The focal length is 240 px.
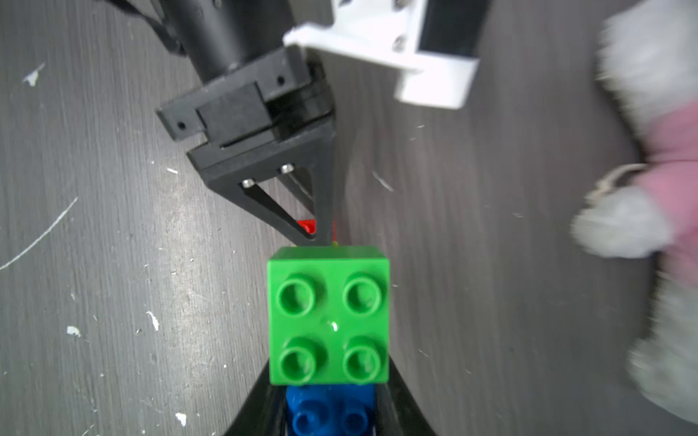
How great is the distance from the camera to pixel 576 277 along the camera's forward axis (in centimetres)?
21.6

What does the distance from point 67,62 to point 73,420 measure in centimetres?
26.4

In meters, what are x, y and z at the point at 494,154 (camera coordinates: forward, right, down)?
(0.215, 0.137, -0.053)

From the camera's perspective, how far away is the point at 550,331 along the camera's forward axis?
0.21 meters

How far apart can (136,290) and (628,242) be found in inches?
15.04

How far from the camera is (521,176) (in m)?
0.22

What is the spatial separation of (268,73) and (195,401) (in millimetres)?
230

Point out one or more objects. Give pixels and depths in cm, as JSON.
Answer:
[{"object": "blue bar", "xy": [329, 411], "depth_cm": 7.9}, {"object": "green brick", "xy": [327, 315], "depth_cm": 6.6}]

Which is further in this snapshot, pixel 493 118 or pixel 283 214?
pixel 493 118

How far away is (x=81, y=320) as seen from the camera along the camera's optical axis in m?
0.19

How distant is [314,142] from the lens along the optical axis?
109 mm

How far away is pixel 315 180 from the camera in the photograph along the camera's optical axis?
12.4cm

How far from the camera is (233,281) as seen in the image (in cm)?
19.9

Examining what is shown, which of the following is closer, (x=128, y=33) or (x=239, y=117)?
(x=239, y=117)

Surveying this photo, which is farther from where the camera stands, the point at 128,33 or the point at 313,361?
the point at 128,33

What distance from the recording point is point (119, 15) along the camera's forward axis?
0.20 metres

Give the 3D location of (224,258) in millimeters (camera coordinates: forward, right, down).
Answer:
(199, -93, 29)

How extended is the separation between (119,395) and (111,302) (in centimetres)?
6.8
